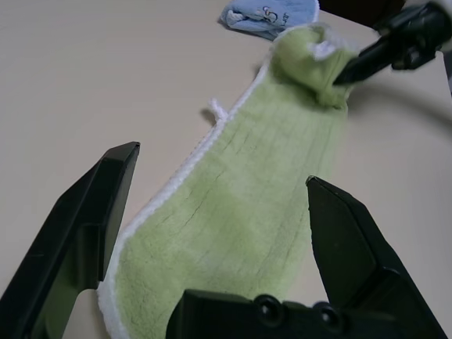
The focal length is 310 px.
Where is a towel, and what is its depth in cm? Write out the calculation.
Pixel: (226, 229)
Edge pixels: (187, 159), (306, 246)
Apparent size = sqrt((306 - 187)**2 + (246 - 159)**2) = 147 px
True size ~ 11.2 cm
Depth = focal length * true size / apparent size = 310 * 11.2 / 147 = 23.6 cm
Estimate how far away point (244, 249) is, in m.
0.211
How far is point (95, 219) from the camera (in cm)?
7.7
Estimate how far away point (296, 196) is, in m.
0.253
